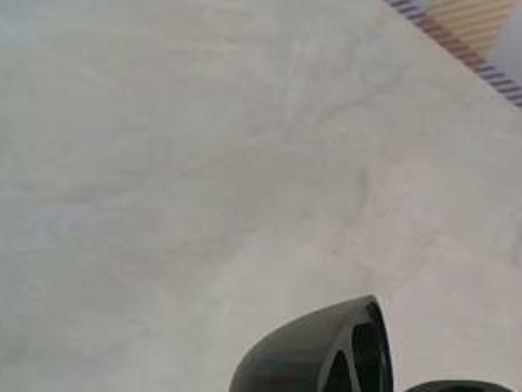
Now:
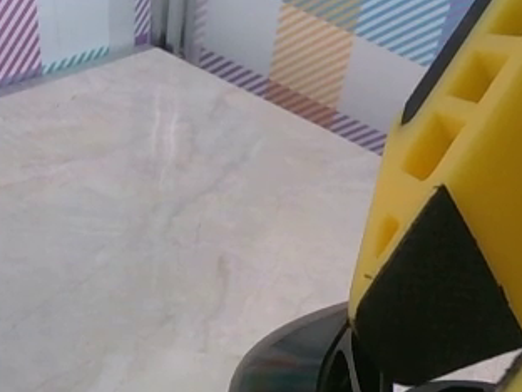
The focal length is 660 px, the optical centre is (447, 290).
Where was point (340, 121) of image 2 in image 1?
[487, 70]
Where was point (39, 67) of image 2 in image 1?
out of view
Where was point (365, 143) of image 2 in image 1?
[511, 97]
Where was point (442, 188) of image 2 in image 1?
moved
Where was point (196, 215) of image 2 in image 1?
[345, 123]
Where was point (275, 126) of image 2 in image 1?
[428, 58]
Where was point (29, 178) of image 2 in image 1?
[198, 49]
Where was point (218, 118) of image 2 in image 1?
[376, 37]
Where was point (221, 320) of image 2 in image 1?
[357, 229]
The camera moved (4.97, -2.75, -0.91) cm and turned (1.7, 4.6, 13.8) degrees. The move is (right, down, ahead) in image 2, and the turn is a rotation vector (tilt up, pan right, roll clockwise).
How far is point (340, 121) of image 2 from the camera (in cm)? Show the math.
In image 1: (487, 70)
Lens distortion: small
With the camera's turn undone = (487, 70) rotated by (-1.7, -4.6, -13.8) degrees = (383, 94)
Disparity in x = 383 − 340 = 43 px
Pixels from centre = 383 − 447 = -64 px
Depth = (focal length × move right − pixels from centre × move ahead) / disparity = (660 × 4.97 − (-64) × (-0.91)) / 43 = (3280.2 − 58.24) / 43 = 3221.96 / 43 = 74.9 cm
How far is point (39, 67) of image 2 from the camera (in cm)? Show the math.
In image 1: out of view, so can't triangulate
Depth by eye ≈ 60.5 cm
